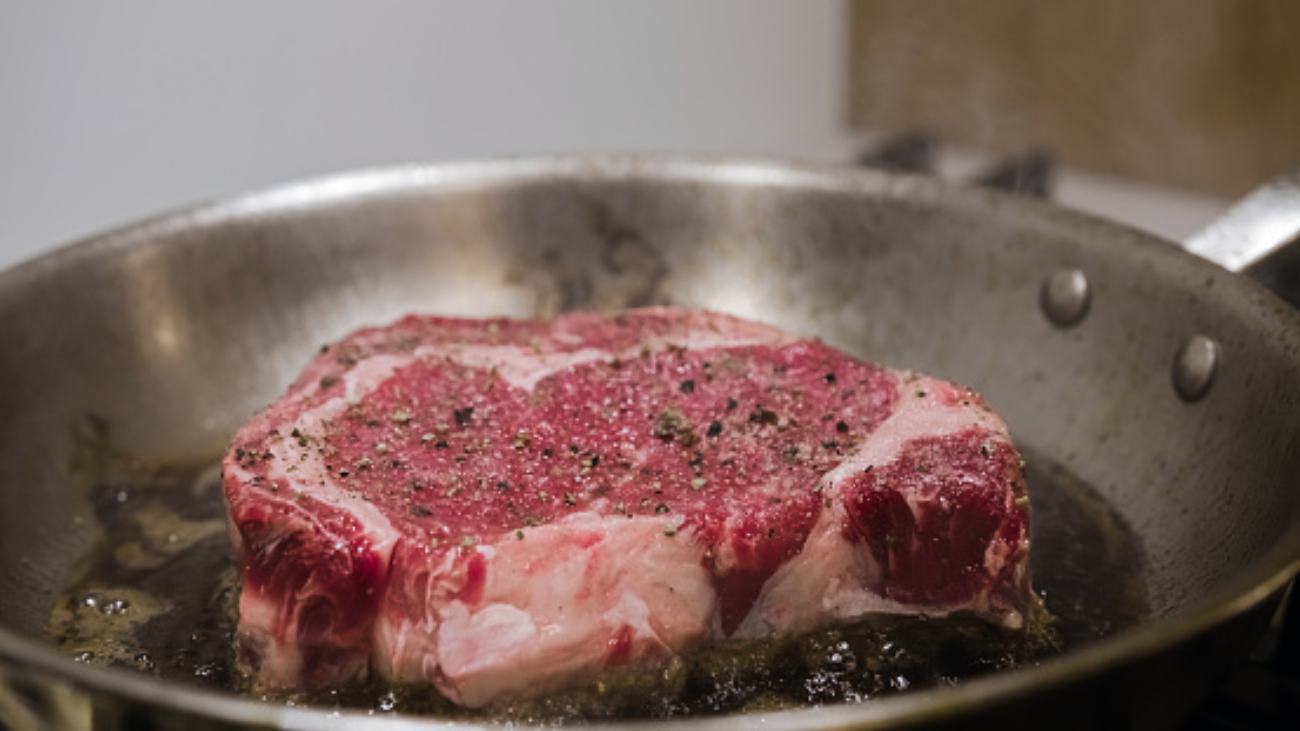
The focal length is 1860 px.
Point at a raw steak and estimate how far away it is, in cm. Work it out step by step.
Pixel: (605, 499)
Endpoints: (231, 520), (1021, 478)
Size in pixels = sqrt((1021 - 231)**2 + (520 - 478)**2) = 791 px
Real size ~ 15.0 cm
Distance from the camera = focal length * real size / size in pixels = 1860 * 15.0 / 791 = 35.3 cm
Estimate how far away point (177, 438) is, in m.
0.429
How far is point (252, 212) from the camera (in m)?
0.451
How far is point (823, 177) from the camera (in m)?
0.469
